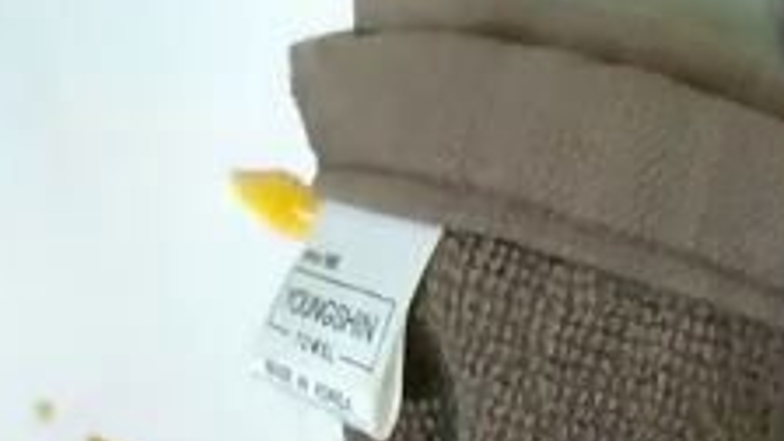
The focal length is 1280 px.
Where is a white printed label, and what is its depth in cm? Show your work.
Pixel: (316, 323)
Endpoints: (318, 406), (370, 214)
Apparent span = √((370 − 318)² + (406 − 214)²) = 199 px
Actual span ≈ 2.0 cm
Depth = focal length × actual span ÷ apparent span = 1280 × 2.0 ÷ 199 = 12.9 cm
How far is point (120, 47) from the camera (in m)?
0.264
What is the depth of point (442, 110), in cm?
11.8
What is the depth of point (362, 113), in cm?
12.3
